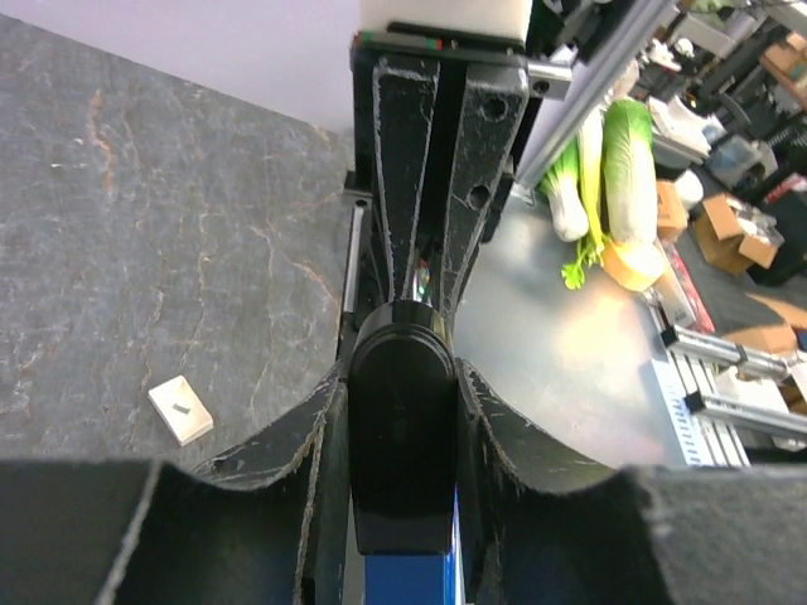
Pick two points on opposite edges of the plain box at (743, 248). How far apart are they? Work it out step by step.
Actual size ≈ 44.7 cm
Edges: (701, 217), (768, 266)
Size in the image = sqrt((768 - 701)^2 + (266 - 217)^2) = 83 px
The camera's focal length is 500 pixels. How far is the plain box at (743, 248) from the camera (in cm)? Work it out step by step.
Distance from the camera = focal length * actual size / size in the image = 500 * 44.7 / 83 = 269.3 cm
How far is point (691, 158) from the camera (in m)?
1.304
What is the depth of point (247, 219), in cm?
57.9
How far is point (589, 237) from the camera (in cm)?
79.5
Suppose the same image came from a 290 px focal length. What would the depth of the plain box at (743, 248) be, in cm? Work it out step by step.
Distance from the camera = focal length * actual size / size in the image = 290 * 44.7 / 83 = 156.2 cm
